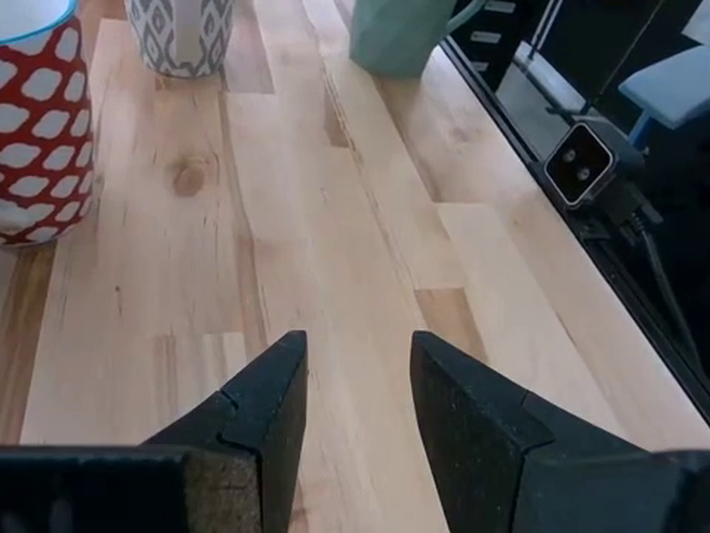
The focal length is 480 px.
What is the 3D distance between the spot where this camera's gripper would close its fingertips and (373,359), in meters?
0.12

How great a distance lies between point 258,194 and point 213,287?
75 millimetres

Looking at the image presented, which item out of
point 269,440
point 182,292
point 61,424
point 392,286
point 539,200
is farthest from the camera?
point 539,200

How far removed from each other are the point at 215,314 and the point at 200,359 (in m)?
0.03

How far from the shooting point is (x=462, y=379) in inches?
3.16

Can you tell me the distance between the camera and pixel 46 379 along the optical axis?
0.18 meters

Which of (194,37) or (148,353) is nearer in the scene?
(148,353)

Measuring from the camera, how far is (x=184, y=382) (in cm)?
19.9

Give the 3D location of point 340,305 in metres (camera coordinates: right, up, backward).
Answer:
(-0.008, -0.020, -0.246)

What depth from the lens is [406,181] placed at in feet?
1.07

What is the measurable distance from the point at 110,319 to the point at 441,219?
20.0 centimetres

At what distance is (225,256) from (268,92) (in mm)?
171

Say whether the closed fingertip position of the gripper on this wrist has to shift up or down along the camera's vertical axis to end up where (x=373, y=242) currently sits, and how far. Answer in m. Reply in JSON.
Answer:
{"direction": "up", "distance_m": 0.034}

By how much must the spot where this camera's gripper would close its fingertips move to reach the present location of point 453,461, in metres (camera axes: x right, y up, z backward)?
(0.014, -0.013, 0.028)

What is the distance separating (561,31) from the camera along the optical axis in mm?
2671

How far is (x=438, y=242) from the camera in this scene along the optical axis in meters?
0.29

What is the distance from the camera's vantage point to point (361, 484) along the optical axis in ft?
0.62

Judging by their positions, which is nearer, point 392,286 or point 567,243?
point 392,286

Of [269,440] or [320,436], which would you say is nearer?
[269,440]

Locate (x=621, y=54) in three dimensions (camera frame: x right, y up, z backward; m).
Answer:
(1.284, 1.025, -2.393)

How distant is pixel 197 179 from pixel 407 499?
20.6cm

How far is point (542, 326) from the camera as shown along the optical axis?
26.9 centimetres

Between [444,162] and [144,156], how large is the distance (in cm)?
20.5

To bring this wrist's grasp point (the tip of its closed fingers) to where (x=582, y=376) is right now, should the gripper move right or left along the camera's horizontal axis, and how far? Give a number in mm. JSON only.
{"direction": "right", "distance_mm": 113}

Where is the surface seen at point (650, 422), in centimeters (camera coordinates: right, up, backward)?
(14.5, -7.7, -24.4)

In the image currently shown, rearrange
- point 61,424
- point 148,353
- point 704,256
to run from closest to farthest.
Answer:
point 61,424
point 148,353
point 704,256

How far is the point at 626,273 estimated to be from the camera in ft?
1.01
